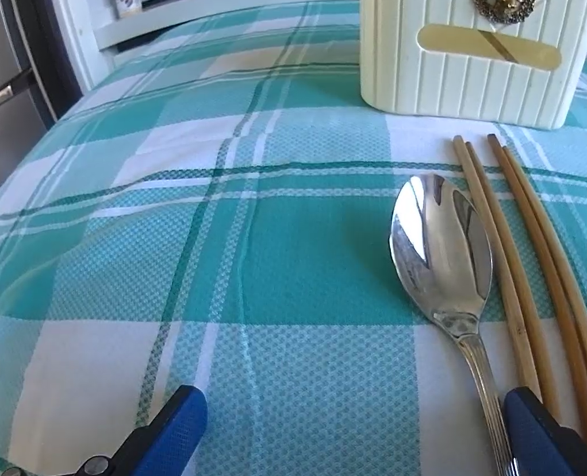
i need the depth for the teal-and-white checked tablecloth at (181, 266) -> That's 155 millimetres.
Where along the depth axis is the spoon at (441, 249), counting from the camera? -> Close to 122 millimetres.
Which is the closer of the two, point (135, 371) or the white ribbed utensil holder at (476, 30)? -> It looks like point (135, 371) is nearer.
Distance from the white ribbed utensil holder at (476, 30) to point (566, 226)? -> That's roughly 128 millimetres.
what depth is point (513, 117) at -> The camera is 204 millimetres from point (513, 117).
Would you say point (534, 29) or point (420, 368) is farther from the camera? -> Point (534, 29), I'd say.
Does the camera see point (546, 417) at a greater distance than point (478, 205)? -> Nope.
